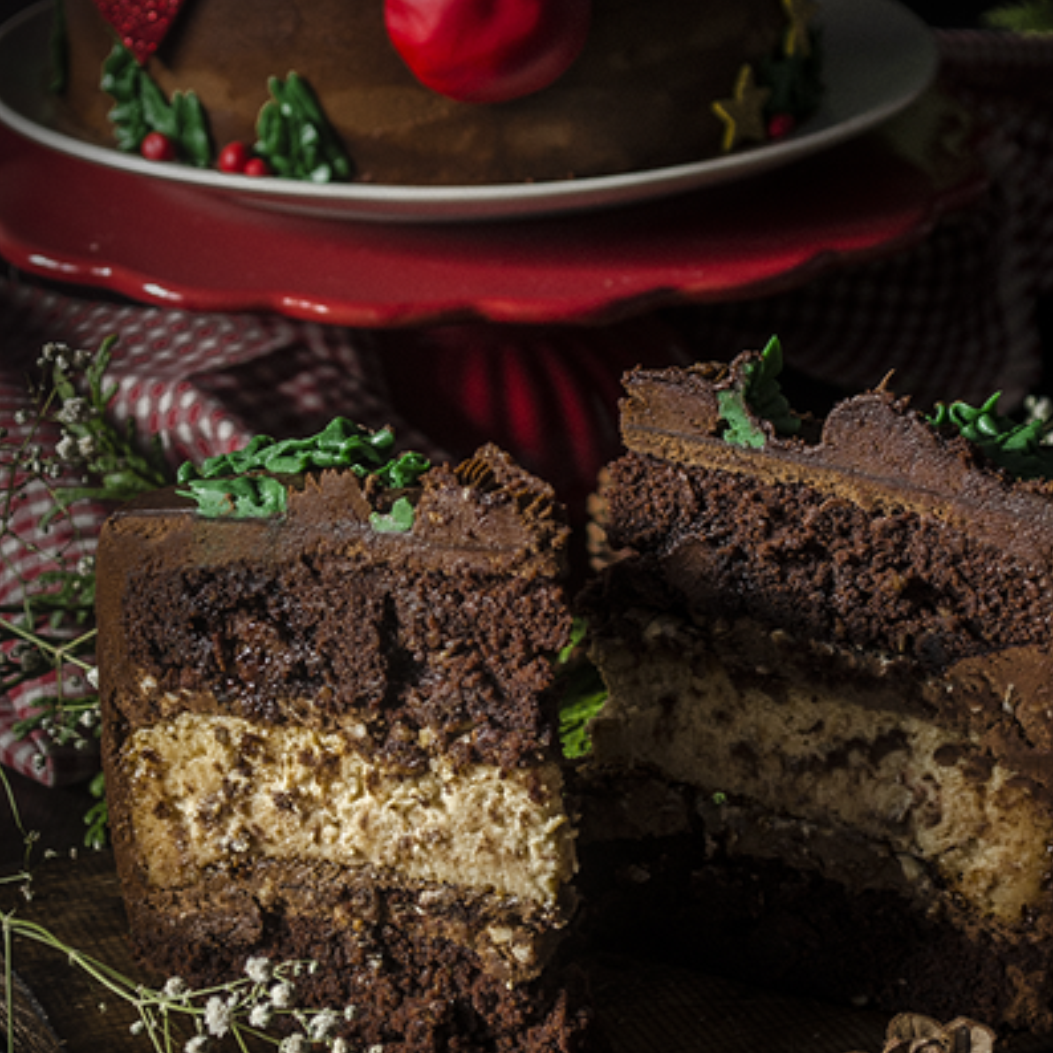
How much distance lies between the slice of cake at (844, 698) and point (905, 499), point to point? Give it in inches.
1.6 inches.
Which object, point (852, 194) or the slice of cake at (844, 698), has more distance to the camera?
Point (852, 194).
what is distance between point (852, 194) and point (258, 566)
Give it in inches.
8.2 inches.
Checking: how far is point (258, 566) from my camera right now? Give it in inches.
18.9 inches.
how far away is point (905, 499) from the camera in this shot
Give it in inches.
18.9 inches.
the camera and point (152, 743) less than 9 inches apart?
Nope.
